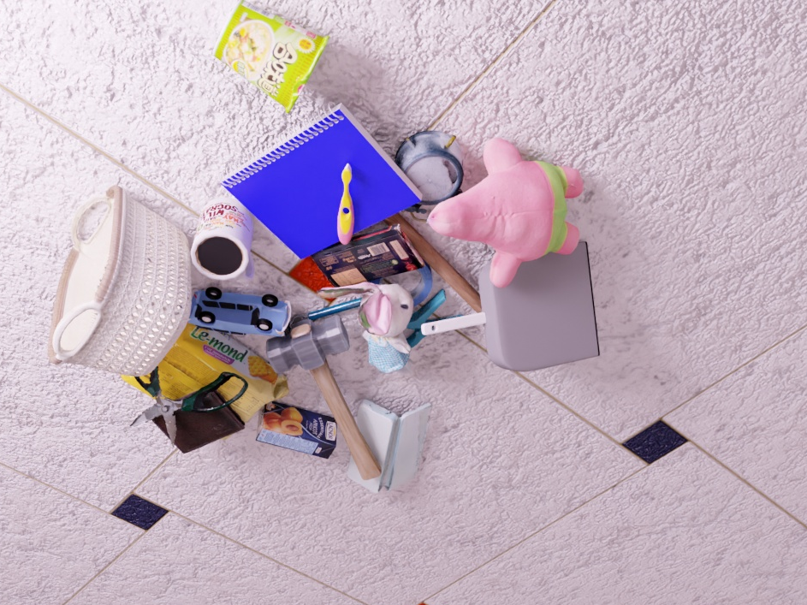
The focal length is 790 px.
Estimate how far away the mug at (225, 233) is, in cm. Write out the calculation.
Opposite edges: (222, 196), (221, 280)
Physical span ≈ 11.4 cm
Span in the image = √((222 - 221)² + (280 - 196)²) = 84 px
Depth = focal length × physical span / span in the image = 790 × 11.4 / 84 = 107.2 cm
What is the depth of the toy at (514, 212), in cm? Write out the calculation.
Opposite edges: (578, 171), (490, 279)
Physical span ≈ 17.6 cm
Span in the image = √((578 - 490)² + (279 - 171)²) = 139 px
Depth = focal length × physical span / span in the image = 790 × 17.6 / 139 = 100.0 cm
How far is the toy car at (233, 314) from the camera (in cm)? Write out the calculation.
Opposite edges: (191, 305), (291, 317)
Physical span ≈ 14.7 cm
Span in the image = √((291 - 191)² + (317 - 305)²) = 101 px
Depth = focal length × physical span / span in the image = 790 × 14.7 / 101 = 115.0 cm
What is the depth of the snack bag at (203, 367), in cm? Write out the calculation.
Opposite edges: (165, 356), (286, 394)
Physical span ≈ 19.8 cm
Span in the image = √((286 - 165)² + (394 - 356)²) = 127 px
Depth = focal length × physical span / span in the image = 790 × 19.8 / 127 = 123.2 cm
